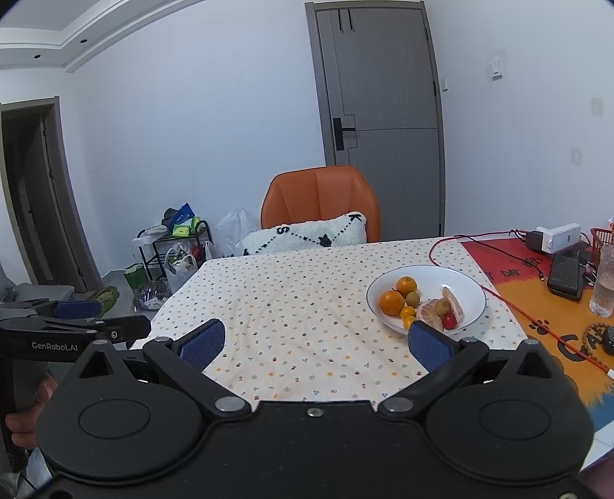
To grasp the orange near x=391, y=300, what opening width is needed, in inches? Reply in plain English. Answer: The orange near x=391, y=300 is approximately 1.6 inches in width.
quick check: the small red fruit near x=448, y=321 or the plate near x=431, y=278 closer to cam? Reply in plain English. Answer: Measured from the camera, the closer of the small red fruit near x=448, y=321 and the plate near x=431, y=278 is the small red fruit.
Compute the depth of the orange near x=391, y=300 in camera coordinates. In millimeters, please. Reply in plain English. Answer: In this image, the depth of the orange near x=391, y=300 is roughly 450 millimeters.
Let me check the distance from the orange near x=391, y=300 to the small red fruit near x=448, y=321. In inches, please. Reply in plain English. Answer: The segment joining the orange near x=391, y=300 and the small red fruit near x=448, y=321 has a length of 4.0 inches.
